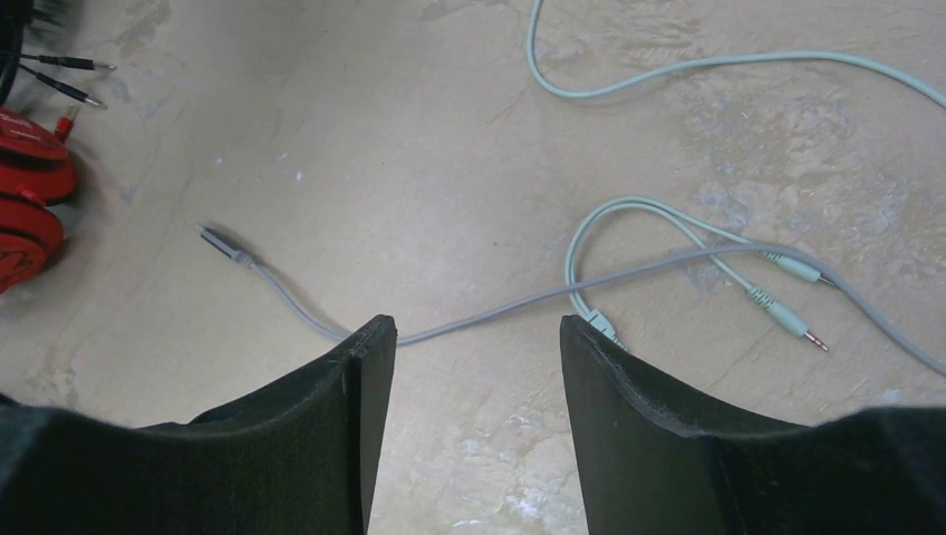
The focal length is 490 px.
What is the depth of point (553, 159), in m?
0.304
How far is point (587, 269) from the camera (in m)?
0.290
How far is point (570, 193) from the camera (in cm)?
29.8
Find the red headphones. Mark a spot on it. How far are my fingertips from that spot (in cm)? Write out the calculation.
Where the fingertips would meet: pixel (476, 324), depth ≈ 15.0 cm
Red headphones: pixel (37, 175), depth ≈ 34.4 cm
Forward = object depth - fingertip depth = 34.4 - 15.0 = 19.4 cm
Right of the fingertips ≈ -31.8 cm
Down from the fingertips ≈ -8.7 cm
Straight-line distance = √(forward² + right² + down²) = √(19.4² + (-31.8)² + (-8.7)²) = 38.3 cm
